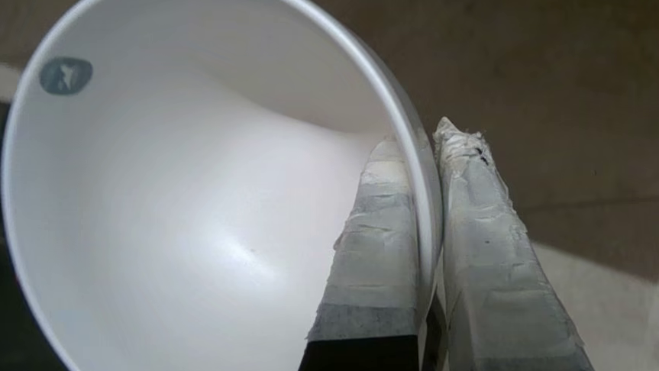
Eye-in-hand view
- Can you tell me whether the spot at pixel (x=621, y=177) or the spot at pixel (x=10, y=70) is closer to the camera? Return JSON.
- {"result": "spot at pixel (x=621, y=177)"}
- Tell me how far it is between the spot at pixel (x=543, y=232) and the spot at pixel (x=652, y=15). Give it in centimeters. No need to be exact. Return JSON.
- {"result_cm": 30}
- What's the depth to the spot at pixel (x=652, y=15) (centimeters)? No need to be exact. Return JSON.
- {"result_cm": 55}
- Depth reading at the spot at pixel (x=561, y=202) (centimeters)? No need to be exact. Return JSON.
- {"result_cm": 59}
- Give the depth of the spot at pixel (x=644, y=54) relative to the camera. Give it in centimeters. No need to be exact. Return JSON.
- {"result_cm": 55}
